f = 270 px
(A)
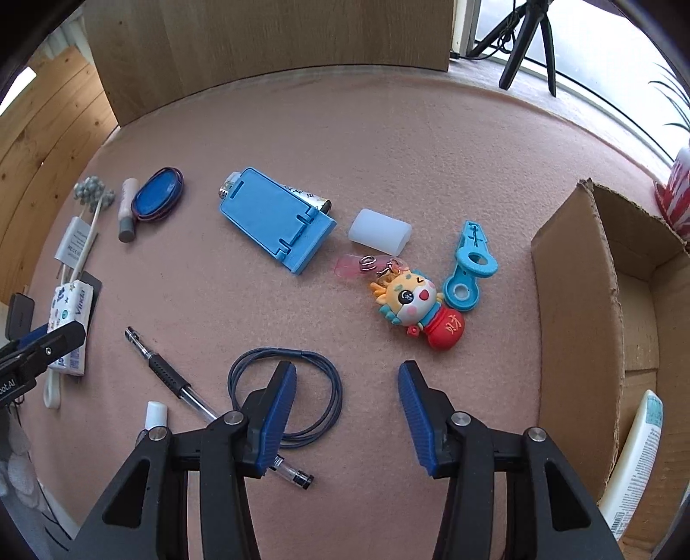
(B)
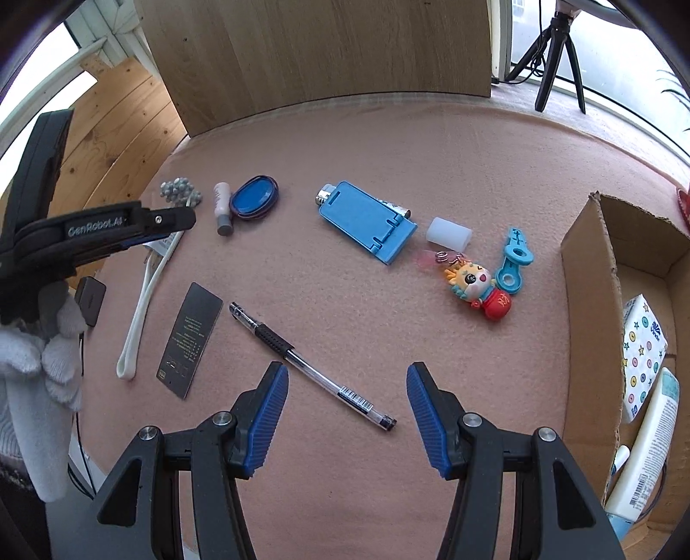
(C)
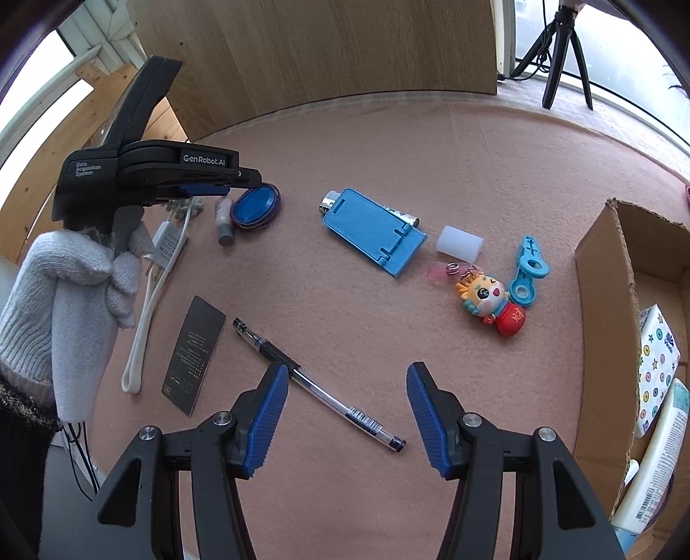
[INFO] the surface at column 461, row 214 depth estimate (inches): 7.3
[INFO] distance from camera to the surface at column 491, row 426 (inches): 3.0
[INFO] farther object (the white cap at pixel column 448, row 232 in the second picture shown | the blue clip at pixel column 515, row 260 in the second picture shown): white cap
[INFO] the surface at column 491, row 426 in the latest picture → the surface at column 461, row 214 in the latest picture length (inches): 6.2
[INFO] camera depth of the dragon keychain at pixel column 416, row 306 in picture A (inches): 4.5
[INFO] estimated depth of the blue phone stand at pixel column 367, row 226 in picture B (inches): 7.6
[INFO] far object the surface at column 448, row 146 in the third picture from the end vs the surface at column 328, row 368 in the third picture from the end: surface at column 448, row 146 in the third picture from the end
